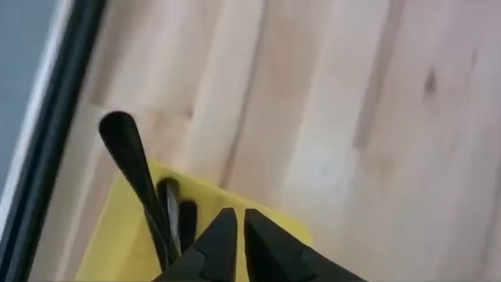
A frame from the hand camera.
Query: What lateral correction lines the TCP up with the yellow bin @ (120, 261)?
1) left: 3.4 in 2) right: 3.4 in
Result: 1
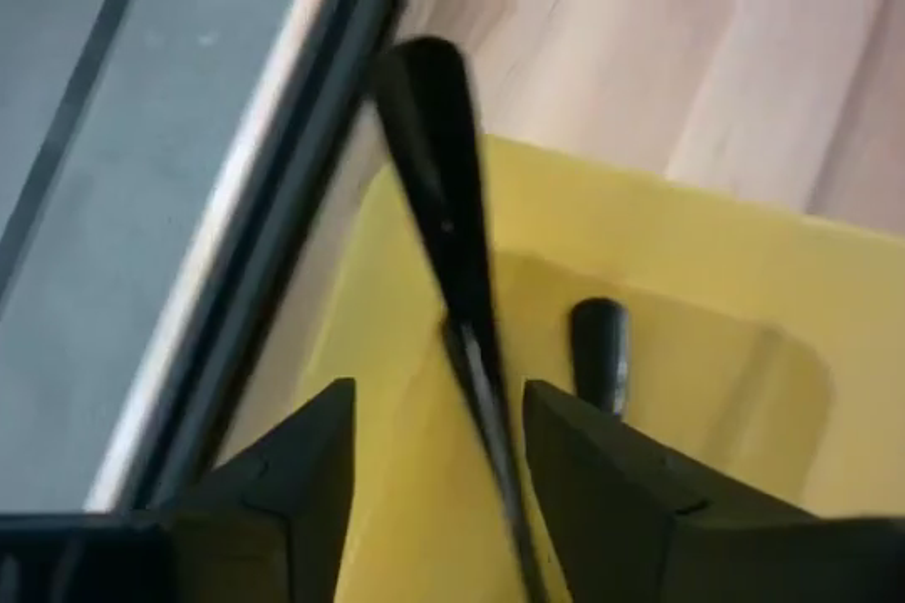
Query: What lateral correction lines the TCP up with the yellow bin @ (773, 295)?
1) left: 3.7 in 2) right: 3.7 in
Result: 2
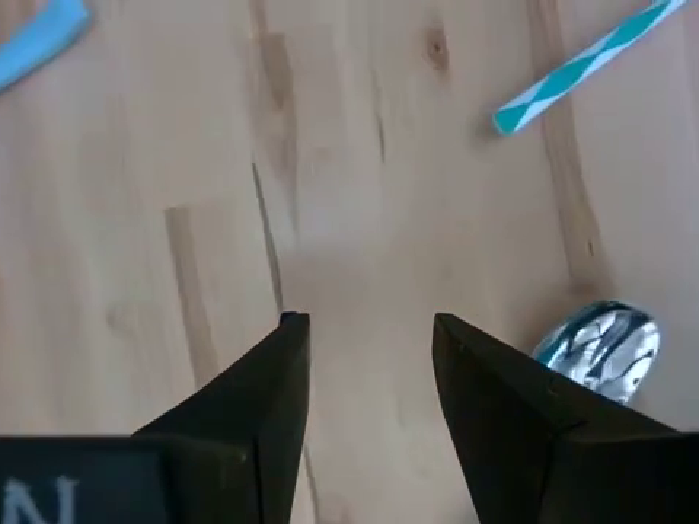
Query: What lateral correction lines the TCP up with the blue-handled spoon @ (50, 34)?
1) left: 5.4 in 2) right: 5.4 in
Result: 1
